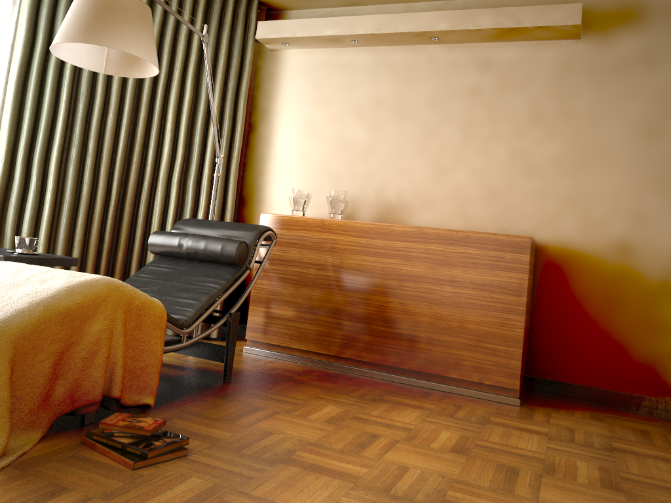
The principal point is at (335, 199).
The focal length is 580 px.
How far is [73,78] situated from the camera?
375 cm

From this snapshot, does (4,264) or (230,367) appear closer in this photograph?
(4,264)

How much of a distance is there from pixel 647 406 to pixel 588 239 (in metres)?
0.96

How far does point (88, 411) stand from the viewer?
1994mm

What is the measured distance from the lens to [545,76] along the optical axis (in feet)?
11.9

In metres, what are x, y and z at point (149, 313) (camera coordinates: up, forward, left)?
(-0.45, 2.28, 0.73)

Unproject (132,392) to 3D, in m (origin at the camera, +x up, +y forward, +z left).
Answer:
(-0.73, 2.20, 0.77)

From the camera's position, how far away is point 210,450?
6.25 ft

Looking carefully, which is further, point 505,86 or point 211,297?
point 505,86

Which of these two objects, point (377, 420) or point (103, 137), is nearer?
point (377, 420)

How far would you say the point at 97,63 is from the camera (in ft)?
8.94

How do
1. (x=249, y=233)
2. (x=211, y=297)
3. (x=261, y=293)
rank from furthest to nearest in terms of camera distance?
1. (x=261, y=293)
2. (x=249, y=233)
3. (x=211, y=297)

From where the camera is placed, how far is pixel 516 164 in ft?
11.9

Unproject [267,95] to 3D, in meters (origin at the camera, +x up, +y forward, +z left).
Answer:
(0.78, 4.37, 0.52)

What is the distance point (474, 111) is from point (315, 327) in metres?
1.72

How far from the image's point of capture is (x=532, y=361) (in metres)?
3.44

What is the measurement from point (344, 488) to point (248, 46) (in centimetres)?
326

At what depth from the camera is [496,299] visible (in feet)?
10.3

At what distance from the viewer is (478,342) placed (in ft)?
10.3

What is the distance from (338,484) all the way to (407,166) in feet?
8.04

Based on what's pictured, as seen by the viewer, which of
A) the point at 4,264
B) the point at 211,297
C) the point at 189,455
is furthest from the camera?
the point at 211,297

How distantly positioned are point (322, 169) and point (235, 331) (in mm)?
1568

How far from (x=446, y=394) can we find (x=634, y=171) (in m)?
1.69
